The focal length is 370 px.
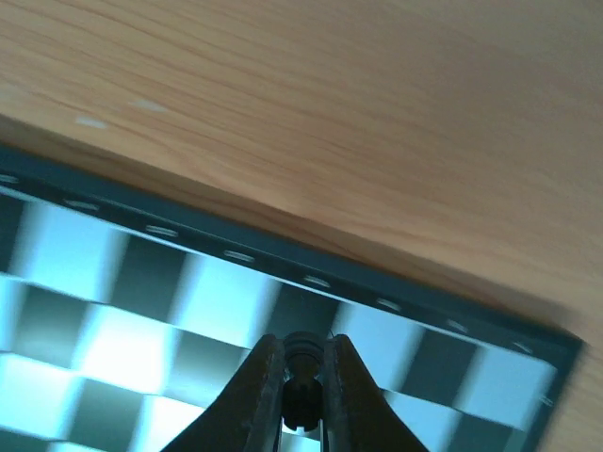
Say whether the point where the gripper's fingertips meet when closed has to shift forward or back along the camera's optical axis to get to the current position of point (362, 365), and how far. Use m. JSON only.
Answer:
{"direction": "back", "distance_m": 0.023}

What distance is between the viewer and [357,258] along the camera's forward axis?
0.545ft

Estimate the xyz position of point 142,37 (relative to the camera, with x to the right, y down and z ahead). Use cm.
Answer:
(-6.5, -7.6, 14.8)

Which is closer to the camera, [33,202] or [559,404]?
[33,202]

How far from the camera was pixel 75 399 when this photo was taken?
15.1 cm

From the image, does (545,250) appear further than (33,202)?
Yes

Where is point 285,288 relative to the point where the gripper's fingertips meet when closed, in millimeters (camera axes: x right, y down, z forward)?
(-8, -8, 54)

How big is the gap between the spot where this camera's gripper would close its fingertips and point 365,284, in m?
0.062

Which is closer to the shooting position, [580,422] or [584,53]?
[584,53]

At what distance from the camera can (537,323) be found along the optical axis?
0.547 feet

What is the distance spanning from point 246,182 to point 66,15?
0.096 meters

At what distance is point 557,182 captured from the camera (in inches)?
6.56

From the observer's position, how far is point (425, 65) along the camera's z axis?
156 millimetres

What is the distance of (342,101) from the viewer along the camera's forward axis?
0.513 ft

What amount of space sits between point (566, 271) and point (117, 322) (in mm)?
202

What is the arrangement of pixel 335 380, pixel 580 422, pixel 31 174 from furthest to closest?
1. pixel 580 422
2. pixel 31 174
3. pixel 335 380

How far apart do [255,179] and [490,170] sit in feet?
0.343

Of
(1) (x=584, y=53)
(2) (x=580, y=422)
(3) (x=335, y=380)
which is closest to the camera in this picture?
(3) (x=335, y=380)

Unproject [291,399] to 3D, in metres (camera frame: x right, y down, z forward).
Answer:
(-0.002, 0.039, 0.081)

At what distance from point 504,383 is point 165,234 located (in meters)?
0.158

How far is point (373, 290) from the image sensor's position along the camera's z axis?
15.2 cm

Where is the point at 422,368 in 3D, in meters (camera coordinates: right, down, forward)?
(0.052, 0.062, 0.158)

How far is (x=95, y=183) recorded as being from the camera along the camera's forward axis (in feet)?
0.464

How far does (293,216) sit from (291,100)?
4.9 cm

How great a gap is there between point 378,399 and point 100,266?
0.125m

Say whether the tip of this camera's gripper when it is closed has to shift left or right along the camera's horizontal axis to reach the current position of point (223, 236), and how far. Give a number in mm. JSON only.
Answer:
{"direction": "left", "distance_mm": 32}

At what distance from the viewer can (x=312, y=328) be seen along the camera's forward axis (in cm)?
15.3
